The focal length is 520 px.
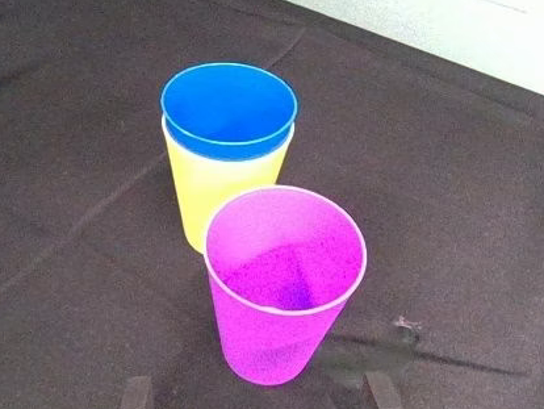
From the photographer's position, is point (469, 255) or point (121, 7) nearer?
point (469, 255)

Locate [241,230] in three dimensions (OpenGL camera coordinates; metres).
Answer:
(-0.014, -0.012, -0.230)

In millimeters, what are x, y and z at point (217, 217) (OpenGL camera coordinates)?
(-22, -5, -208)

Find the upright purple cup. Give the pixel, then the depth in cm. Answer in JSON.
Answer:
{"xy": [281, 288], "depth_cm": 26.4}

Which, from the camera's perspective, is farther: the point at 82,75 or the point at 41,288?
the point at 82,75

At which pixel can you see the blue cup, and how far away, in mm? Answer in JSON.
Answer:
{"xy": [227, 111], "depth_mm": 278}

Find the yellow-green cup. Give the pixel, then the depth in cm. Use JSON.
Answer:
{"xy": [193, 196], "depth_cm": 25.6}

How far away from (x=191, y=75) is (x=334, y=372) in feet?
0.536

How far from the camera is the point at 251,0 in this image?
0.517 metres

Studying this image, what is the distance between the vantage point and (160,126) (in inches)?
14.60

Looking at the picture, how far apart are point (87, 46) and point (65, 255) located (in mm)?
227

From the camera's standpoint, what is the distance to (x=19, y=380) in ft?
0.758

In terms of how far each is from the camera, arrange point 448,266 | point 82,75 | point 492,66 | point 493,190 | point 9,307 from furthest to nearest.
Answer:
point 492,66 → point 82,75 → point 493,190 → point 448,266 → point 9,307

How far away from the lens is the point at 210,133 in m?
0.284

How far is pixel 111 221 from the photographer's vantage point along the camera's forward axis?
11.99 inches

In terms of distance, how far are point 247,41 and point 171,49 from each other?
6.8cm

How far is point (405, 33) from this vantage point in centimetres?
76.1

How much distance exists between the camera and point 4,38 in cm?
42.9

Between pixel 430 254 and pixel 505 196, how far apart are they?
82mm

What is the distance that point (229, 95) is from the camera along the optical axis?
273mm
